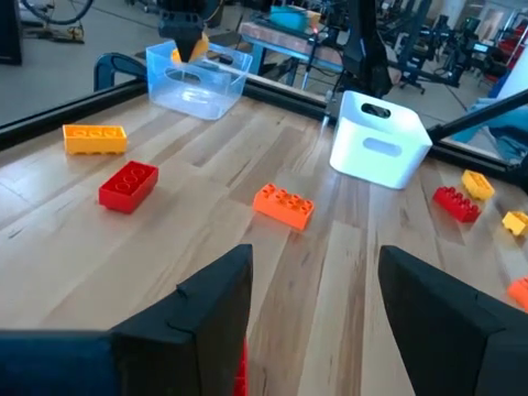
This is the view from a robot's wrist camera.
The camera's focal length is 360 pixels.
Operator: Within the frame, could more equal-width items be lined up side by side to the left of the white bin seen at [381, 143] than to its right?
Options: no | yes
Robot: yes
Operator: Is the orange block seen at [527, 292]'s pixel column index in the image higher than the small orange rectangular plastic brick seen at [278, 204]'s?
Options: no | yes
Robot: yes
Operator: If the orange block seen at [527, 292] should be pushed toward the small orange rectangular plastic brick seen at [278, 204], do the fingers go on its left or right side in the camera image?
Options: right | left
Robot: right
